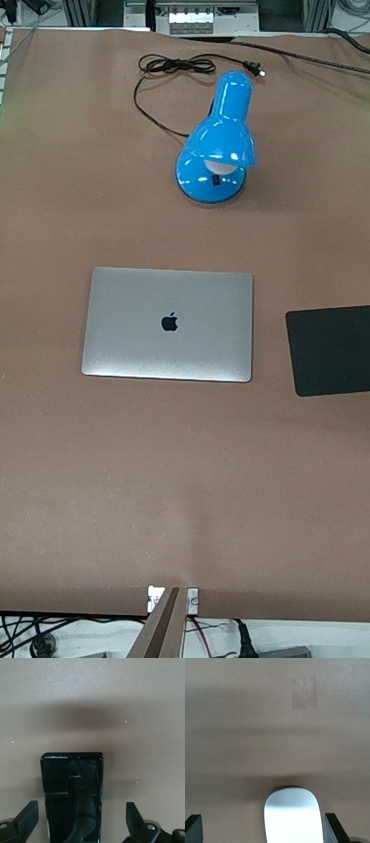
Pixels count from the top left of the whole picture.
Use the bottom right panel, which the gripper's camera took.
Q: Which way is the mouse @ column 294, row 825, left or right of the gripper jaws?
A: right
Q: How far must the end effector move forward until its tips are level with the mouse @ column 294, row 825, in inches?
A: 1.9 in
